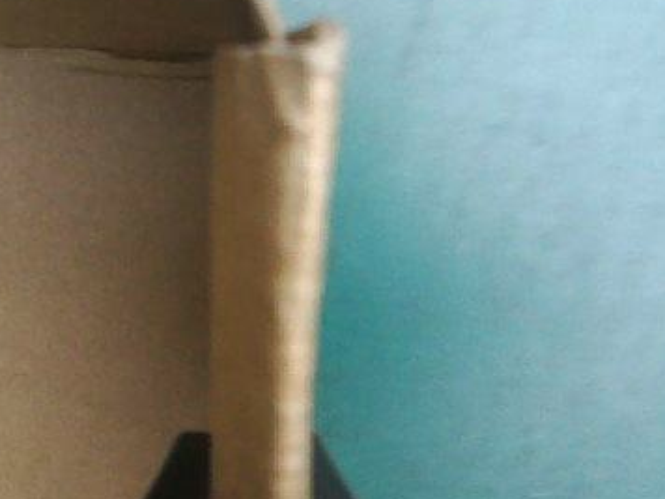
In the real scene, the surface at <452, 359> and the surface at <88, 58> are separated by 8.4 cm, point to point.
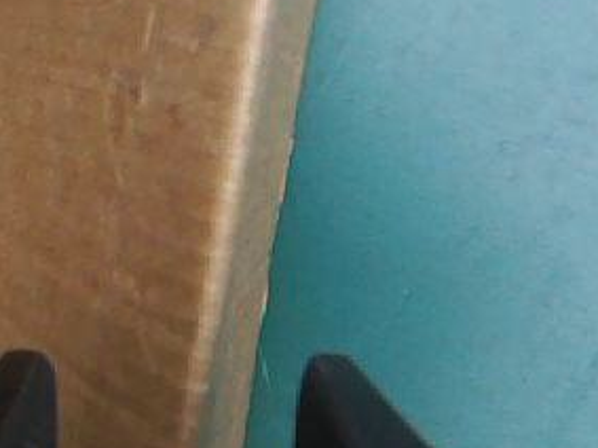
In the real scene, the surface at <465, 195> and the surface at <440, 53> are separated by 3.2 cm, point to point.
